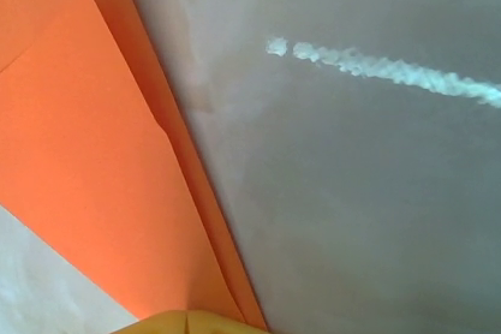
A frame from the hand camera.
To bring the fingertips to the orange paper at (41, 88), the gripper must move 3.4 cm left, 3.9 cm up and 3.4 cm forward.
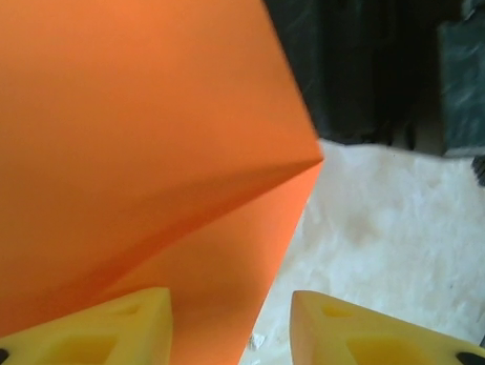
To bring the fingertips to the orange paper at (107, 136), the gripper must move 2.6 cm left, 3.8 cm up and 1.0 cm forward.
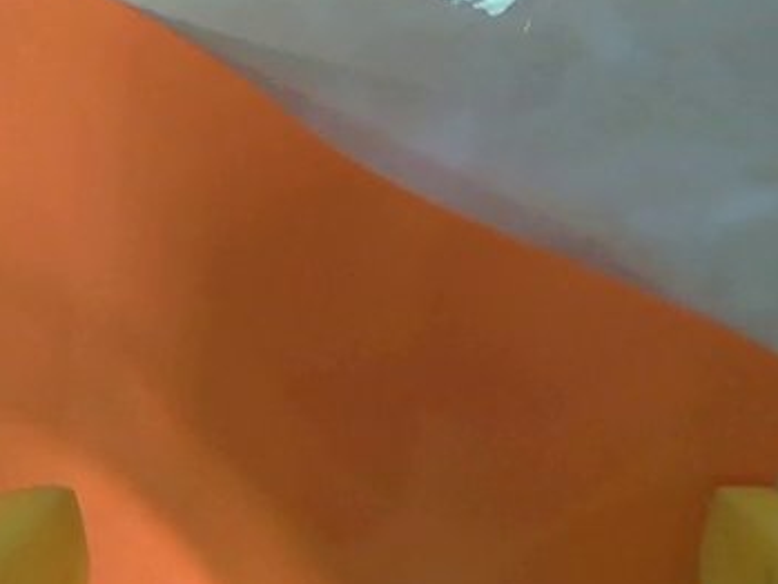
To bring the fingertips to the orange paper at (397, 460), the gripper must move 0.0 cm right, 0.1 cm up and 1.0 cm forward.
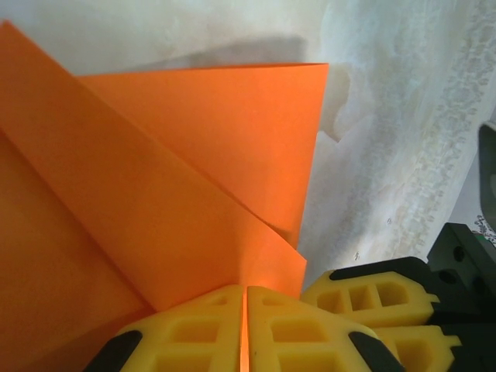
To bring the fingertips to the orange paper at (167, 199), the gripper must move 1.7 cm left, 4.0 cm up and 1.0 cm back.
